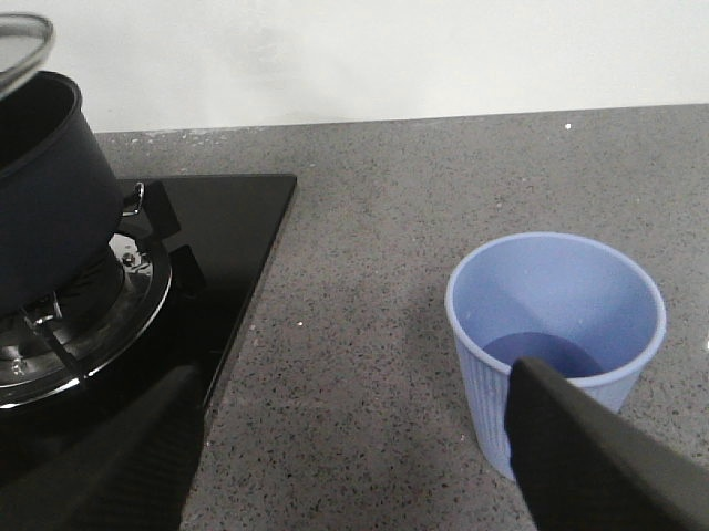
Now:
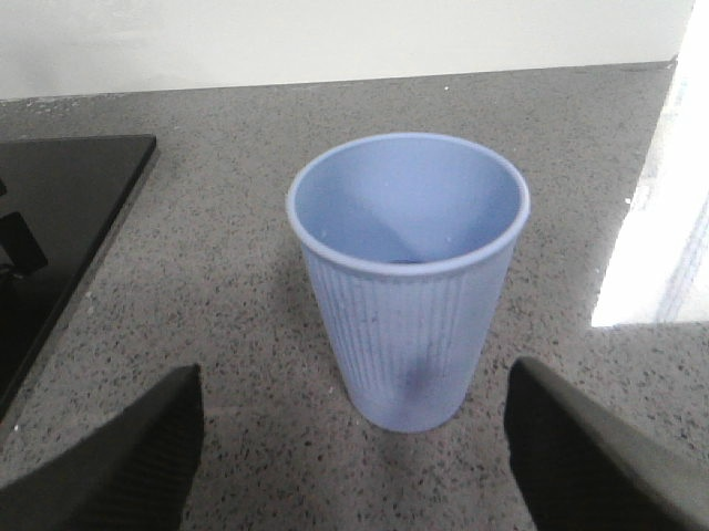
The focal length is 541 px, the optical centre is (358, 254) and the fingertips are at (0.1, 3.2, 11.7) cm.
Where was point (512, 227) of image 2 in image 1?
[648, 348]
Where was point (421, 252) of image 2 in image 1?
[552, 329]
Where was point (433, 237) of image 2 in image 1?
[566, 319]
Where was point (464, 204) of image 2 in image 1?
[598, 298]
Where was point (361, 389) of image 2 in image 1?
[493, 447]
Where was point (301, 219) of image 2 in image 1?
[455, 306]
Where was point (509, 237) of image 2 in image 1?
[645, 359]
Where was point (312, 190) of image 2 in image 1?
[466, 280]
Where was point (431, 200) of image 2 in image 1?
[567, 289]
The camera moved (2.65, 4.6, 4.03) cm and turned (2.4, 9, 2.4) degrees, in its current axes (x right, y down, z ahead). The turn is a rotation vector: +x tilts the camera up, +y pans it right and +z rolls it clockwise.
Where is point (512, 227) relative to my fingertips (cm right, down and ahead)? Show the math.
In image 1: (648, 348)
Lens distortion: small
Without the rotation = (648, 348) rotated by (-2.4, -9, -2.4) degrees = (552, 355)
Disparity in y = 355 - 227 = 128 px
Pixels from centre = 355 - 254 = 101 px
Depth = (focal length * move down - pixels from centre * move ahead) / disparity = (541 * 4.6 - 101 * 4.03) / 128 = (2488.6 - 407.03) / 128 = 2081.57 / 128 = 16.3 cm
Right of the camera = (x - centre x) * depth / focal length = (512 - 358) * 16.3 / 541 = 4.6 cm
Down from the camera = (y - centre y) * depth / focal length = (227 - 254) * 16.3 / 541 = -0.8 cm
From the fingertips = (right, down, depth) - fingertips = (4.6, -0.8, 16.3) - (0.1, 3.2, 11.7) = (4.5, -4.0, 4.6) cm
Between the fingers? no
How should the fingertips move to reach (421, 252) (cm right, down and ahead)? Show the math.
In image 1: (552, 329)
Lens distortion: small
Without the rotation = (552, 329) rotated by (-2.4, -9, -2.4) degrees = (465, 342)
Disparity in y = 342 - 252 = 90 px
Pixels from centre = 342 - 254 = 88 px
Depth = (focal length * move down - pixels from centre * move ahead) / disparity = (541 * 4.6 - 88 * 4.03) / 90 = (2488.6 - 354.64) / 90 = 2133.96 / 90 = 23.7 cm
Right of the camera = (x - centre x) * depth / focal length = (421 - 358) * 23.7 / 541 = 2.8 cm
Down from the camera = (y - centre y) * depth / focal length = (252 - 254) * 23.7 / 541 = -0.1 cm
From the fingertips = (right, down, depth) - fingertips = (2.8, -0.1, 23.7) - (0.1, 3.2, 11.7) = (2.7, -3.3, 12.0) cm
Between the fingers? no
